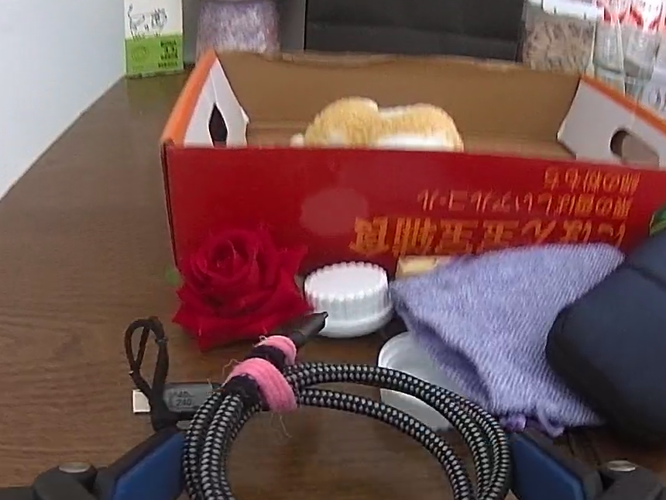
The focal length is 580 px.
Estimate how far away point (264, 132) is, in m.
0.457
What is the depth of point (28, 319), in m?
0.249
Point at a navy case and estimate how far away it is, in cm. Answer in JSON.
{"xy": [649, 337], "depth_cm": 21.3}
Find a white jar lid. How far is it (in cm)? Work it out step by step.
Position in the image: (347, 298)
Endpoints: (313, 307), (389, 291)
Size in the image = sqrt((389 - 313)^2 + (307 - 291)^2) = 78 px
True size ≈ 3.3 cm
Distance = focal length * true size / size in the image = 580 * 3.3 / 78 = 24.5 cm
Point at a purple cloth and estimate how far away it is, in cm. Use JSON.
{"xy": [494, 325], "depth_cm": 22.8}
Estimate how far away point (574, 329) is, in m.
0.215
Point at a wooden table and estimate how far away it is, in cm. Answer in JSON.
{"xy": [6, 279], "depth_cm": 27.5}
